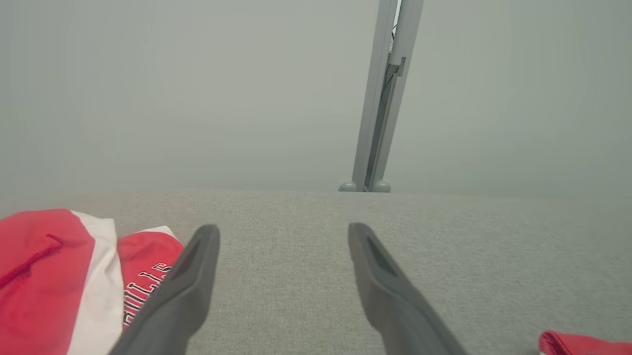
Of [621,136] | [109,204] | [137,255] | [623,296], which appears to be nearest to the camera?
[137,255]

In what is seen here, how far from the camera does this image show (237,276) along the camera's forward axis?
270 mm

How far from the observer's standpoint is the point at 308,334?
224mm

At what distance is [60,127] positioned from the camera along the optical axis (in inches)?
25.33

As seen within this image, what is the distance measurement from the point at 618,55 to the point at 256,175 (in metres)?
0.74

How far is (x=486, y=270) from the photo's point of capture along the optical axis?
30.4 centimetres

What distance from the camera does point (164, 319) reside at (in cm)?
6.6

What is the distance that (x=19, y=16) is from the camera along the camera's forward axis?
0.55m

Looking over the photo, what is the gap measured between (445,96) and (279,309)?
57.9cm

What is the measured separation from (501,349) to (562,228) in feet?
0.77

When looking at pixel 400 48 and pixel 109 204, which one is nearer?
pixel 109 204

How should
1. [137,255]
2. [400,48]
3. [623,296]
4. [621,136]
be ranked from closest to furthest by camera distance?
[137,255] < [623,296] < [400,48] < [621,136]

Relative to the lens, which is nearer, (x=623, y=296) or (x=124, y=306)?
(x=124, y=306)

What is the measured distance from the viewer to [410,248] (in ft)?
1.07

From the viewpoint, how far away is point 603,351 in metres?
0.18

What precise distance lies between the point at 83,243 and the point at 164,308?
0.698 feet

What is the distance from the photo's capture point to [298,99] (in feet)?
2.14

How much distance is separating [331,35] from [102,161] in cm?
54.8

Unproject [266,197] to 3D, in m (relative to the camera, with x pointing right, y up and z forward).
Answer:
(-0.064, -0.027, 0.418)

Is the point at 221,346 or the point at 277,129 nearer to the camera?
the point at 221,346

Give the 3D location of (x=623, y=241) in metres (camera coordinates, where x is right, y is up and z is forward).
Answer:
(0.355, -0.073, 0.380)

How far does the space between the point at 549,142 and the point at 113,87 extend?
0.90 metres

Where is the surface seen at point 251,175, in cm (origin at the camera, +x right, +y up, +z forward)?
(-14.4, 0.4, 72.0)
